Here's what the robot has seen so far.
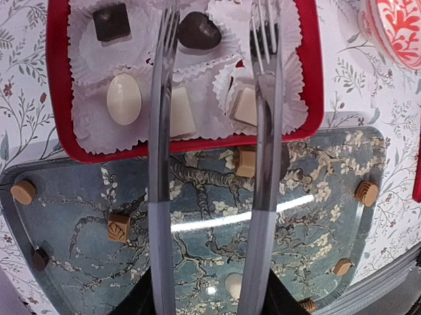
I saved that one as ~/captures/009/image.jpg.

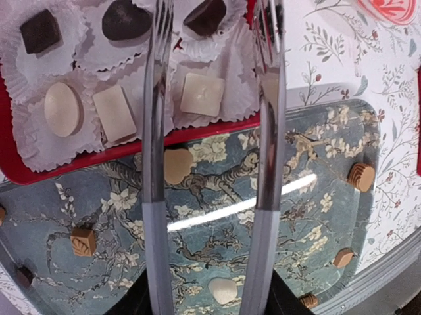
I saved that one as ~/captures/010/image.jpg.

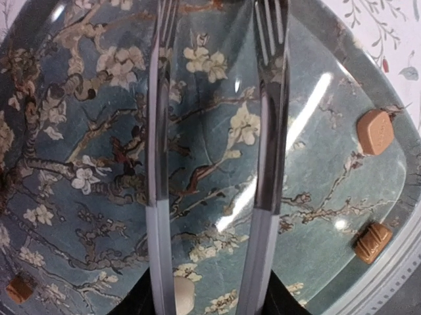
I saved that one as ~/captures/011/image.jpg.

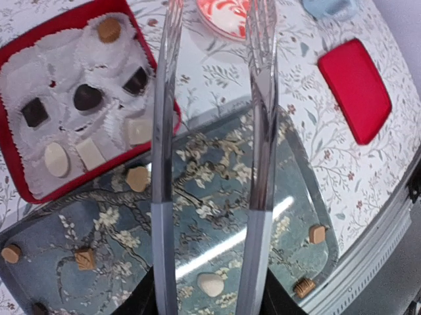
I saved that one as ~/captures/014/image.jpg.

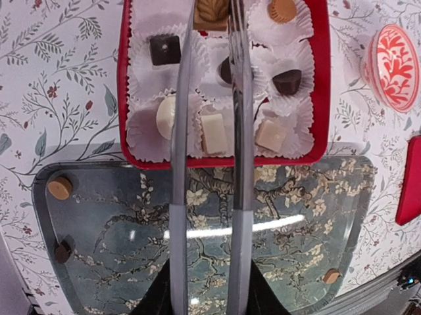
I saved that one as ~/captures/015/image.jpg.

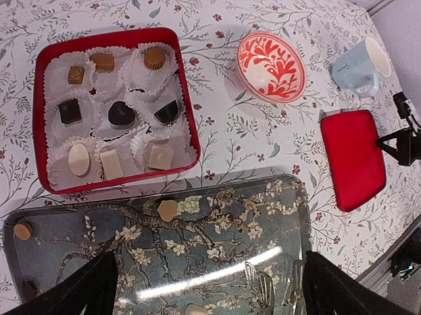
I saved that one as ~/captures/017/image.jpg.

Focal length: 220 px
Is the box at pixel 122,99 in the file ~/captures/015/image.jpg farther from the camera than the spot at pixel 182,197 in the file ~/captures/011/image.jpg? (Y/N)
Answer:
Y.
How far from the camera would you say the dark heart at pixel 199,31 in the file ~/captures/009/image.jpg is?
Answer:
6.0 in.
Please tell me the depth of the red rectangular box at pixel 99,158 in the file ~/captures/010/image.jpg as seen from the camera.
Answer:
4.7 in.
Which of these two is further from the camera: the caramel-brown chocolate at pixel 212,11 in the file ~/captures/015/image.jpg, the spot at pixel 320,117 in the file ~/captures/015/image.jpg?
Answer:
The spot at pixel 320,117 in the file ~/captures/015/image.jpg.
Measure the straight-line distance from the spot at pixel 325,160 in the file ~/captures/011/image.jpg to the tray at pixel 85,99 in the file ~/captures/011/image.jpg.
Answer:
5.6 in.
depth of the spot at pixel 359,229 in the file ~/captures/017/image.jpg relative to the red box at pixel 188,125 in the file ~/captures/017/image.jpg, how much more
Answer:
4.1 in.
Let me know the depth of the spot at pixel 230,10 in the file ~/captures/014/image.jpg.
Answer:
11.0 in.
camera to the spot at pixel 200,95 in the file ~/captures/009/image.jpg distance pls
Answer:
6.5 in.
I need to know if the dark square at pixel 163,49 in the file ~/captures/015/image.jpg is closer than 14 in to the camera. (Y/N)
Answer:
Y.
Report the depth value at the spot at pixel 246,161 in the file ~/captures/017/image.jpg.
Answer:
12.6 in.
